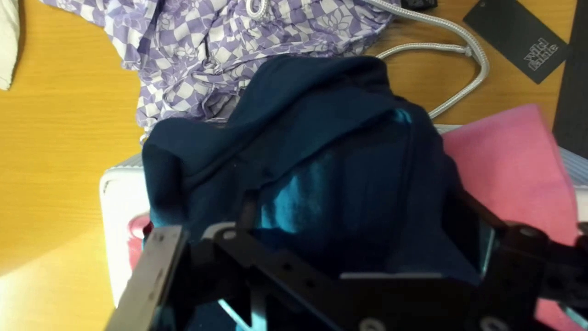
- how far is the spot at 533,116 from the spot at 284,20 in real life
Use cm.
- About 23.1 cm, straight-line.
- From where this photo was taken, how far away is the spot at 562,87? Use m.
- The depth is 0.322 m.
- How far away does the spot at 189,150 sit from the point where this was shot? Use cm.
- Looks like 19.7 cm.
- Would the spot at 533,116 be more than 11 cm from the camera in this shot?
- Yes.
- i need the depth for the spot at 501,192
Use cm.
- It's roughly 17.9 cm from the lens.
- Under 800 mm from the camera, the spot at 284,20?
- Yes.
